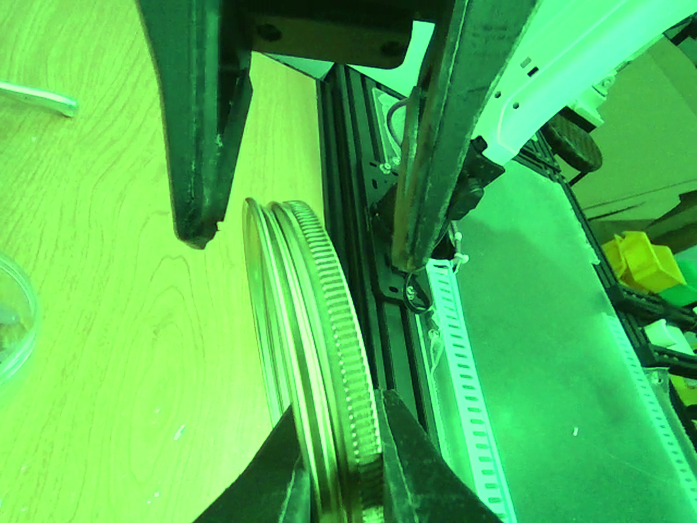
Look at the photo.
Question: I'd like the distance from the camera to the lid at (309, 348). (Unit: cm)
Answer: 6.8

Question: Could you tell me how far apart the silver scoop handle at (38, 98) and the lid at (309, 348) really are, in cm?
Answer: 38.5

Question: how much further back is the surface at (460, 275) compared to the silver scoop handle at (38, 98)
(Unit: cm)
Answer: 18.5

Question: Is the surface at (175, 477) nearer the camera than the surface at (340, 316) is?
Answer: nope

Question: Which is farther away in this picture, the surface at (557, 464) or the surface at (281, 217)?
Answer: surface at (557, 464)

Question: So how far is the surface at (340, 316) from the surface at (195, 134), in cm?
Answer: 5.0

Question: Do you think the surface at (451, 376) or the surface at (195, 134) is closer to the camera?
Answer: surface at (195, 134)

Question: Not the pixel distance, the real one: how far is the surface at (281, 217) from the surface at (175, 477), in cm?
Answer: 23.0

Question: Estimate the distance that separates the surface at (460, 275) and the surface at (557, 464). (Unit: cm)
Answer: 22.4

